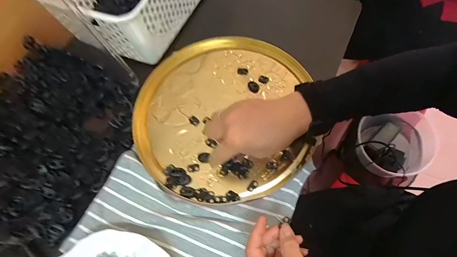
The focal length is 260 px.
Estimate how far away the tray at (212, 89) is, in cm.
43.2
